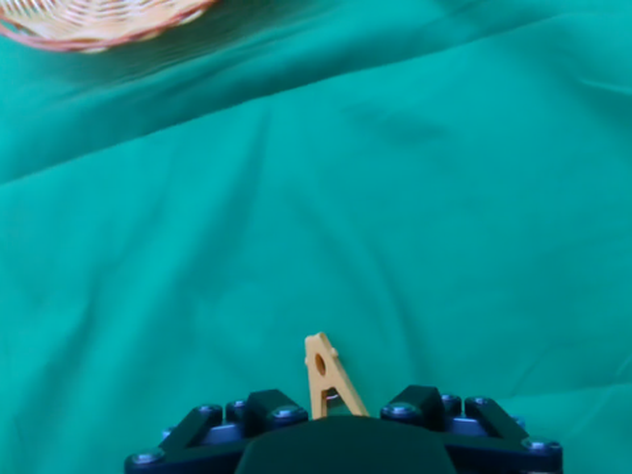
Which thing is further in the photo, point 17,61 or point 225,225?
point 17,61

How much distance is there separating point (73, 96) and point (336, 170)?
0.16m

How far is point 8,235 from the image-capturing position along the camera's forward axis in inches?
14.32

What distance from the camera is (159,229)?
0.34m

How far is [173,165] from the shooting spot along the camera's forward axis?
0.34m

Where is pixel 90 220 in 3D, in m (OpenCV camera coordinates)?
(-0.129, -0.009, 0.351)

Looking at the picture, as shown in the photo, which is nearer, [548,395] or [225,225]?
[548,395]

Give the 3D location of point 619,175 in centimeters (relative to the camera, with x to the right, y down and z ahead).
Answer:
(14.6, -2.9, 27.8)

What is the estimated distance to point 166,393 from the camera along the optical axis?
332 mm

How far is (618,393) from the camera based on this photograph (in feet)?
0.89

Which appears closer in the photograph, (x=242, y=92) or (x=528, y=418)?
(x=528, y=418)

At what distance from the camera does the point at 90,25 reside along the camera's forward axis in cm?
34.2

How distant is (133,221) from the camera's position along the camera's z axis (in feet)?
1.13

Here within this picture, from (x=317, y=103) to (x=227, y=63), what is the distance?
0.06 meters

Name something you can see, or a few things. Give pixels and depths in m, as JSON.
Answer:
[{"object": "clamp", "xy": [328, 379], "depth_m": 0.300}]

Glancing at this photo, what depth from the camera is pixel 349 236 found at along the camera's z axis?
1.021 feet

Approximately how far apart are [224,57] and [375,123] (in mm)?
93

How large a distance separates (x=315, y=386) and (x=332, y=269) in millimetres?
60
